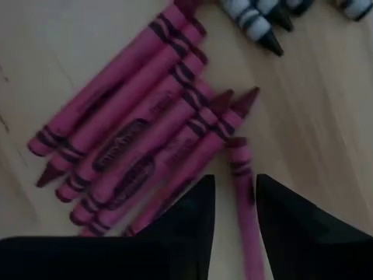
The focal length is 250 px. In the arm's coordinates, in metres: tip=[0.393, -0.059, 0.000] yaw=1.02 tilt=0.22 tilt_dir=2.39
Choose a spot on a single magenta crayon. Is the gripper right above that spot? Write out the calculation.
Single magenta crayon: pixel (242, 194)
Spot straight below the gripper: (237, 183)
Gap right in the picture ≈ 0.003 m
Gap up in the picture ≈ -0.005 m
Picture right, in the arm's axes = (cos(yaw), sin(yaw)) = (cos(1.02), sin(1.02)) = (0.523, 0.852)
Picture up, in the arm's axes = (-sin(yaw), cos(yaw)) = (-0.852, 0.523)
Move = gap right * picture right + gap up * picture up = 0.003 * (0.523, 0.852) + (-0.005) * (-0.852, 0.523) = (0.006, 0.000) m
Target = tip + move = (0.393, -0.059) + (0.006, 0.000) = (0.399, -0.059) m
Length of the move = sqrt(0.006^2 + 0.000^2) = 0.006 m
Lined up (within 0.02 m)? 0.006 < 0.02, so yes
